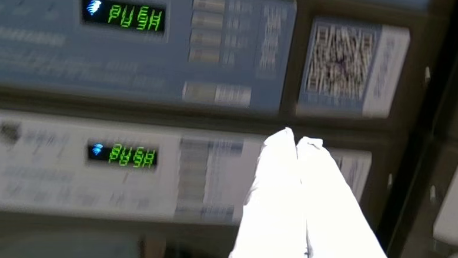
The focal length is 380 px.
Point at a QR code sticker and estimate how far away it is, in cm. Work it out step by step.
Pixel: (342, 50)
Endpoints: (334, 96), (346, 26)
Apparent span = √((346 − 334)² + (96 − 26)²) = 71 px
Real span ≈ 6.6 cm
Distance from the camera = focal length × real span ÷ apparent span = 380 × 6.6 ÷ 71 = 35.3 cm
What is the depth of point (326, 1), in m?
0.345
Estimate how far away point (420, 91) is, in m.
0.403
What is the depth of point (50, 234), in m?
0.413
